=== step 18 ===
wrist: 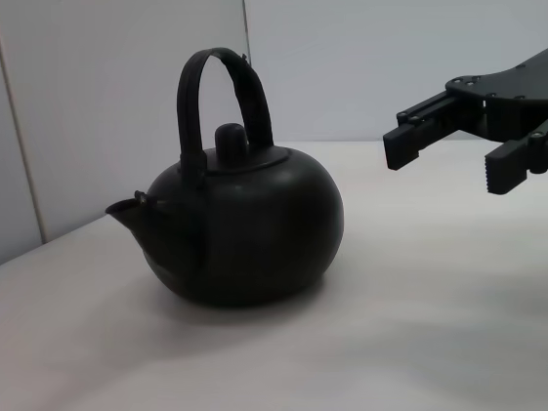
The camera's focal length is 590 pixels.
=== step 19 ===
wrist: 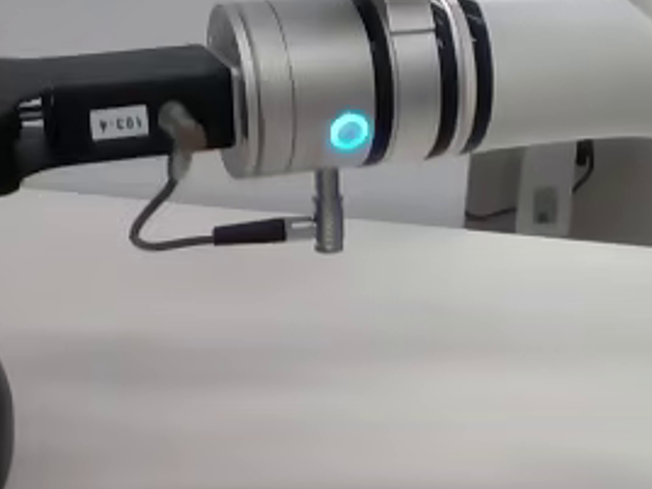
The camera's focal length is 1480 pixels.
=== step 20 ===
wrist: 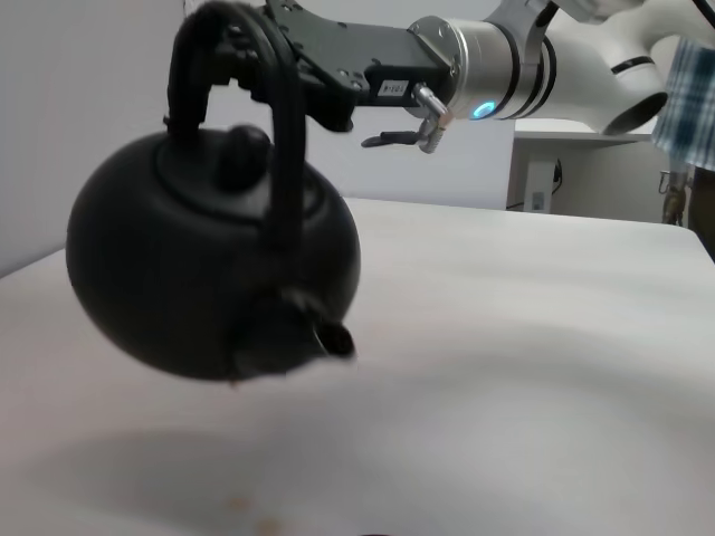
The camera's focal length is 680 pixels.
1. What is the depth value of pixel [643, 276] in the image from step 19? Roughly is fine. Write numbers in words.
Seven hundred sixty millimetres
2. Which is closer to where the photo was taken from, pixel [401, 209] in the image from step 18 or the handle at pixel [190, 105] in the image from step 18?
The handle at pixel [190, 105] in the image from step 18
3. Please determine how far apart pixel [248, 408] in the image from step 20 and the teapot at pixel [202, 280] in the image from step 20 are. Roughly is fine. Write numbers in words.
One hundred sixty-three millimetres
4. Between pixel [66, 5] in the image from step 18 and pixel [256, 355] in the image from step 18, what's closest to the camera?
Pixel [256, 355] in the image from step 18
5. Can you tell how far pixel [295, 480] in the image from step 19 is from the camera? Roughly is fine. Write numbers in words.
Five hundred eleven millimetres
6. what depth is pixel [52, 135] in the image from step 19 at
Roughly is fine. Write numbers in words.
Four hundred thirty-six millimetres
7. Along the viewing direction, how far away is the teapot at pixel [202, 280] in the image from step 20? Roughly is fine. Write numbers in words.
Two hundred fifty-seven millimetres
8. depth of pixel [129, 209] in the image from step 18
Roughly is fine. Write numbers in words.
Three hundred millimetres
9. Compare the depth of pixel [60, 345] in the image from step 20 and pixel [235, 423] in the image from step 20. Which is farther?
Pixel [60, 345] in the image from step 20
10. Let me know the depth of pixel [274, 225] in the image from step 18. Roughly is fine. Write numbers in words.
Three hundred forty-eight millimetres
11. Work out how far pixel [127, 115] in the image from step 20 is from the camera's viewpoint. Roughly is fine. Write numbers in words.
Seven hundred fifty millimetres
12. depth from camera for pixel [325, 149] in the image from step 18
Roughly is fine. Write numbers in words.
Eight hundred six millimetres
